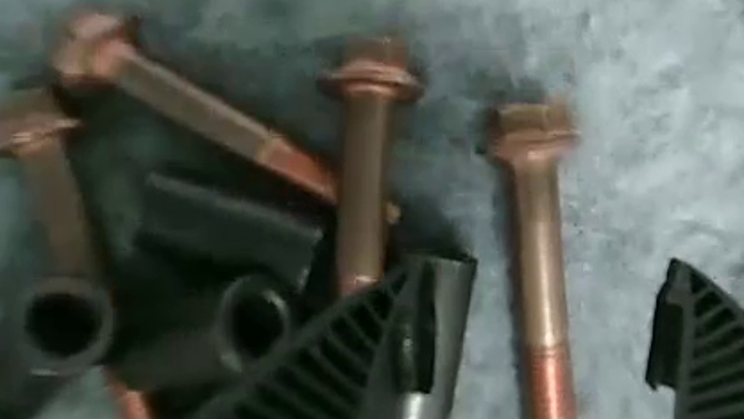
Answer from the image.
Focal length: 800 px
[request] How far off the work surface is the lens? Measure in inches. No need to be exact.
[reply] 6
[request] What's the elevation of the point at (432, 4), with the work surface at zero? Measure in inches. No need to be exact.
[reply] 0
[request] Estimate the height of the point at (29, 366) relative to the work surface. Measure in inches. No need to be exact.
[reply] 1
